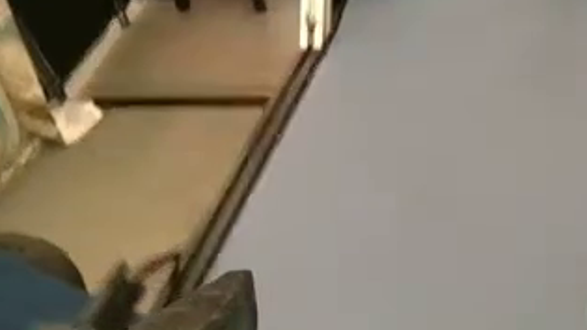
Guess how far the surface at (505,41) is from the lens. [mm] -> 427 millimeters
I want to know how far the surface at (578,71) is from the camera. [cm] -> 37.9 centimeters
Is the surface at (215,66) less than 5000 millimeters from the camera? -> yep
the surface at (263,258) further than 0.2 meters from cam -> yep
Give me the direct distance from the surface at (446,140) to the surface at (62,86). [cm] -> 218.2 centimeters
